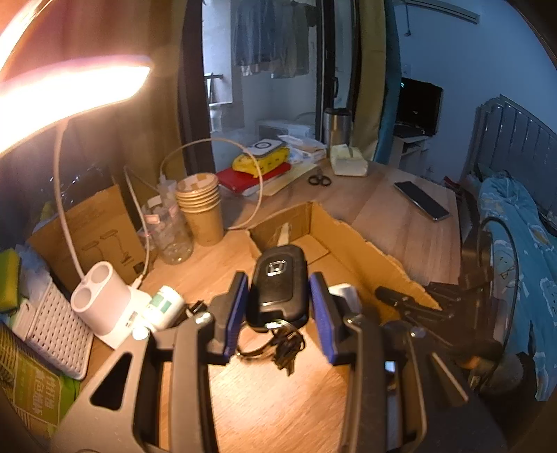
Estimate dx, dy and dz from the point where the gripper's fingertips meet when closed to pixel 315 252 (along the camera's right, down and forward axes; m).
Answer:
(0.064, 0.009, 0.207)

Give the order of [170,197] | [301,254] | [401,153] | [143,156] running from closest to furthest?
[301,254] → [170,197] → [143,156] → [401,153]

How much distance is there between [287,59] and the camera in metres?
1.25

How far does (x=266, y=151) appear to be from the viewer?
47.9 cm

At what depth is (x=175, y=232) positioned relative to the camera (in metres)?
0.30

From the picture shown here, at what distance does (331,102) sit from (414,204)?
0.87 meters

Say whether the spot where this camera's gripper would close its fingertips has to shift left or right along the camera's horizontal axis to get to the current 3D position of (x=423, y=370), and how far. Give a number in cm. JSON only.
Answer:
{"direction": "right", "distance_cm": 5.0}

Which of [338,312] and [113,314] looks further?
[113,314]

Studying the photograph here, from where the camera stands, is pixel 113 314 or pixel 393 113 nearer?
pixel 113 314

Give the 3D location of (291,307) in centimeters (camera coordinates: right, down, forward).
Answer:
(0.8, 4.2, 10.2)

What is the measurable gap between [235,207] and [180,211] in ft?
0.53

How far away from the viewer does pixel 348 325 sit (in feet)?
0.24

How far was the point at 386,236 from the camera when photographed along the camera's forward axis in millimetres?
370

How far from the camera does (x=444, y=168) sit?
5.452 ft

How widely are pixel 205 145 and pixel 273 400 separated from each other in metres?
0.61

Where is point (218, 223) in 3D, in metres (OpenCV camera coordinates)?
(-0.098, -0.003, 0.355)

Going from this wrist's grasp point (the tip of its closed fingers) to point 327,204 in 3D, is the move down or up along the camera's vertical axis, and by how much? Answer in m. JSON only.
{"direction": "up", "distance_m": 0.081}

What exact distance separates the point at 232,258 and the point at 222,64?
2.33 metres

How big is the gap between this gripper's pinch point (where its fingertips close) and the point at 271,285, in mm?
14

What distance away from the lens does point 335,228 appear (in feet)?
1.00

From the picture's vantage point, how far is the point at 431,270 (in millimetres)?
296

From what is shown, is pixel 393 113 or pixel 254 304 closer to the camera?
pixel 254 304

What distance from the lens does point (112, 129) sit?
27.4 centimetres

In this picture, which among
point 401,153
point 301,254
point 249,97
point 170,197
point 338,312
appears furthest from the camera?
point 249,97

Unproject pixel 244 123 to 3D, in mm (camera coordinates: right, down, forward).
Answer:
(-371, -1184, 2263)

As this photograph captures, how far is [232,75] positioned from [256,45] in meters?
0.75

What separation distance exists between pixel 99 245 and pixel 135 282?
3.43 inches
